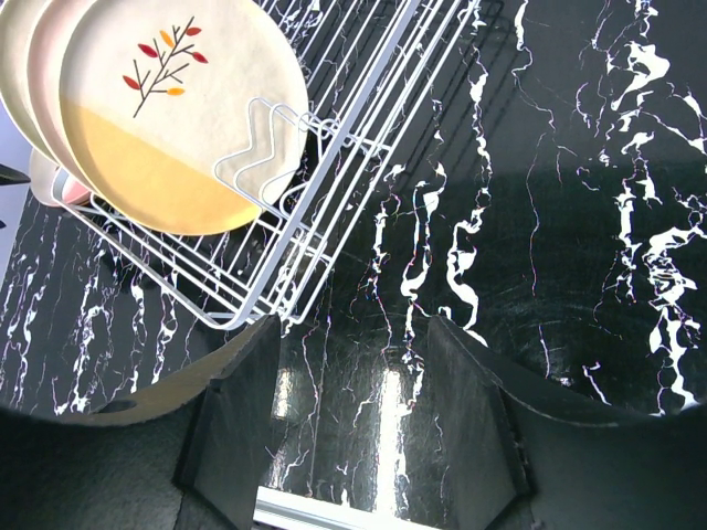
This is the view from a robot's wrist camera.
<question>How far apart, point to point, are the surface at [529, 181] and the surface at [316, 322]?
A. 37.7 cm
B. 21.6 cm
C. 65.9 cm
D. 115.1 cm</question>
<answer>B</answer>
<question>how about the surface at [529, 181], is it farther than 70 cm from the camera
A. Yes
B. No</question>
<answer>B</answer>
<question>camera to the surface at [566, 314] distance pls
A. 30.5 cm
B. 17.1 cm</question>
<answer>A</answer>
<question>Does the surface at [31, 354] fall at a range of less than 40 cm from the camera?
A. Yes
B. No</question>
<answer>B</answer>
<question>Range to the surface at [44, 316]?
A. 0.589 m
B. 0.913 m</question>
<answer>A</answer>
